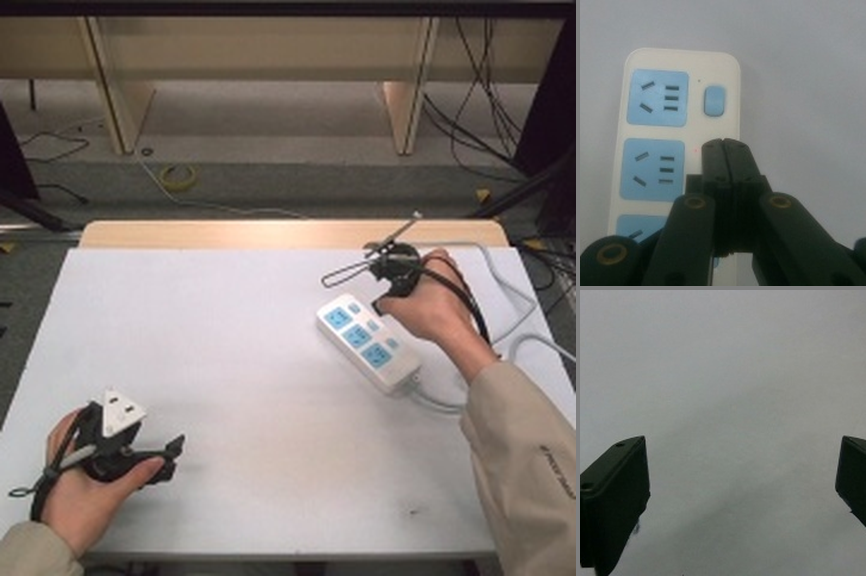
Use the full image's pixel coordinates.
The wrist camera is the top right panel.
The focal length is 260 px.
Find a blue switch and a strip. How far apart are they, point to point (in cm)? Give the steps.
Blue switch: at (713, 100), depth ≈ 15.4 cm
Strip: at (678, 130), depth ≈ 15.0 cm
Difference in the image plane ≈ 2.8 cm
Depth difference = 15.4 − 15.0 = 0.4 cm
Total distance = √(difference in the image plane² + depth difference²) = √(2.8² + 0.4²) = 2.8 cm
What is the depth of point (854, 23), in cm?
20.2
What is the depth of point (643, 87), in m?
0.153
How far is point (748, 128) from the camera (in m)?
0.183
